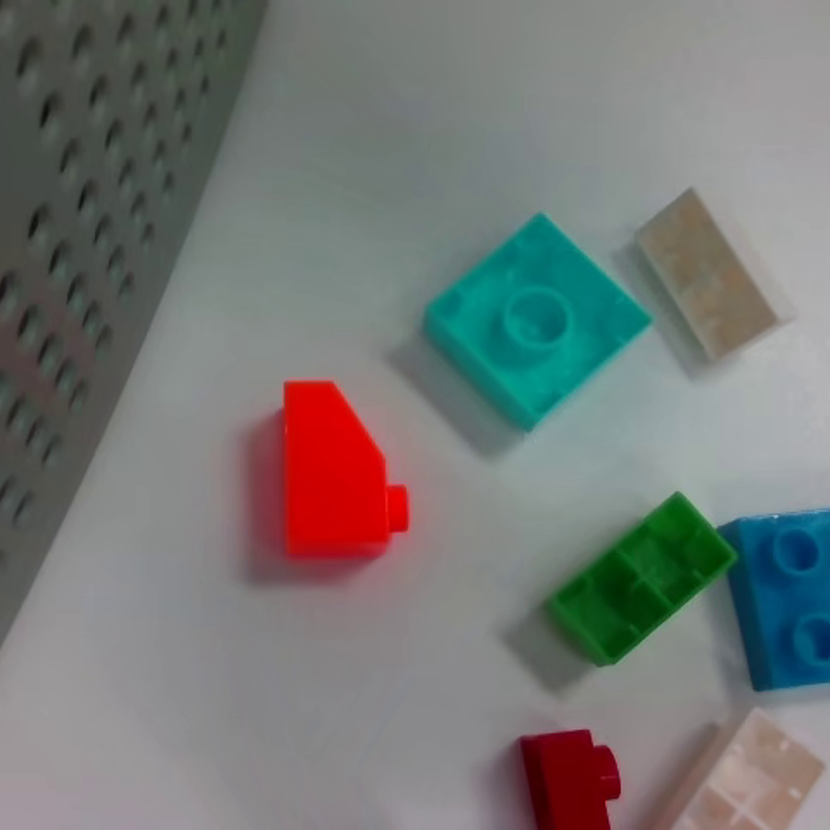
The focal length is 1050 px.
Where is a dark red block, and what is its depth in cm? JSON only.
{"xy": [566, 780], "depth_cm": 17.9}
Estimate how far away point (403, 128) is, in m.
0.23
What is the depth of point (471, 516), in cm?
20.5
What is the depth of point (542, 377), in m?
0.21
